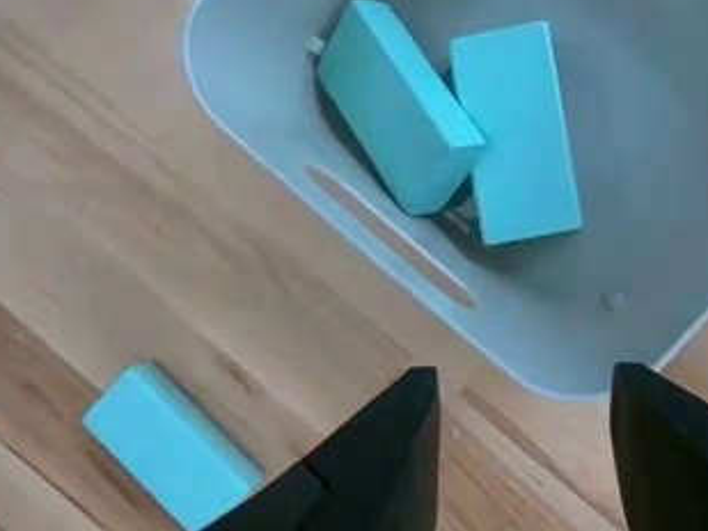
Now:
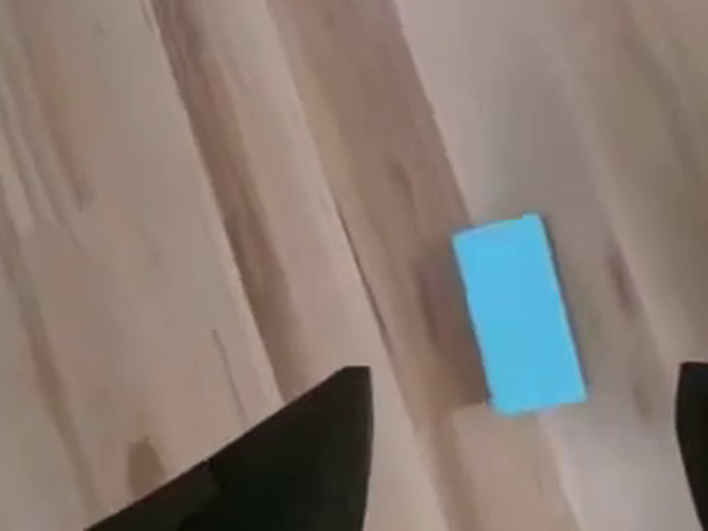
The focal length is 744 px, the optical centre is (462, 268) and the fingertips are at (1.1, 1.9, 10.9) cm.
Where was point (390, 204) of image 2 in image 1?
[38, 415]
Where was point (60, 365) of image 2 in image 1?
out of view
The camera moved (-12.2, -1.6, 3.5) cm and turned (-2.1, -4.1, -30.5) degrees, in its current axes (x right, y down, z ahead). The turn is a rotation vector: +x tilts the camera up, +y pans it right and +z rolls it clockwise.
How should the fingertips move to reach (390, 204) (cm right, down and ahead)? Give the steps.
In image 1: (38, 415)
Lens distortion: small
Corrected for the turn = (38, 415) rotated by (2.1, 4.1, 30.5) degrees = (96, 171)
Shift in x = 96 - 390 = -294 px
Pixels from centre = 96 - 462 = -366 px
Depth = (focal length * move right - pixels from centre * move ahead) / shift = (744 * (-12.2) - (-366) * 3.5) / (-294) = (-9076.8 - (-1281)) / (-294) = -7795.8 / (-294) = 26.5 cm
Right of the camera = (x - centre x) * depth / focal length = (390 - 462) * 26.5 / 744 = -2.6 cm
Down from the camera = (y - centre y) * depth / focal length = (204 - 268) * 26.5 / 744 = -2.3 cm
From the fingertips = (right, down, depth) - fingertips = (-2.6, -2.3, 26.5) - (1.1, 1.9, 10.9) = (-3.7, -4.2, 15.6) cm
Would closing now pinch that exact spot? no
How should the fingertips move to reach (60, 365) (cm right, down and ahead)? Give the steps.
In image 1: out of view, so can't triangulate
Depth ≈ 28.9 cm
Right of the camera ≈ -15.8 cm
Down from the camera ≈ 3.8 cm
From the fingertips = (right, down, depth) - fingertips = (-15.8, 3.8, 28.9) - (1.1, 1.9, 10.9) = (-16.9, 1.9, 18.0) cm
Would closing now pinch that exact spot? no
